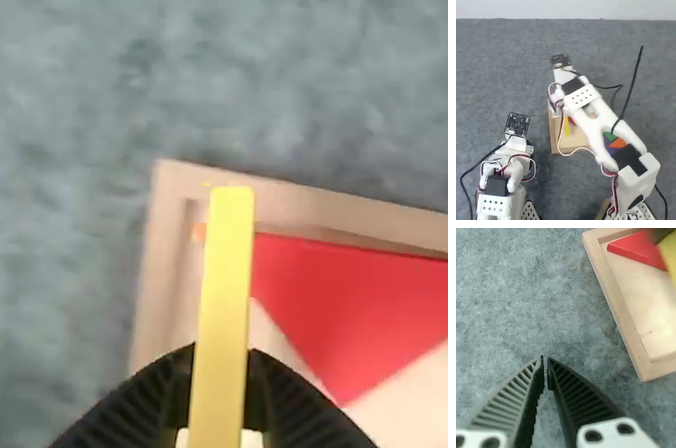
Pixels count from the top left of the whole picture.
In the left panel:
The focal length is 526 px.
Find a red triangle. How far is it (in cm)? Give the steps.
Pixel: (365, 313)
Opposite edges: (379, 382), (397, 253)
Apparent size = √((397 − 379)² + (382 − 253)²) = 130 px
Real size ≈ 4.0 cm
Depth = focal length × real size ÷ apparent size = 526 × 4.0 ÷ 130 = 16.2 cm
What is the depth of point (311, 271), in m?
0.156
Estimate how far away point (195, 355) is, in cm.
10.4
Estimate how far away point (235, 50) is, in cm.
14.9
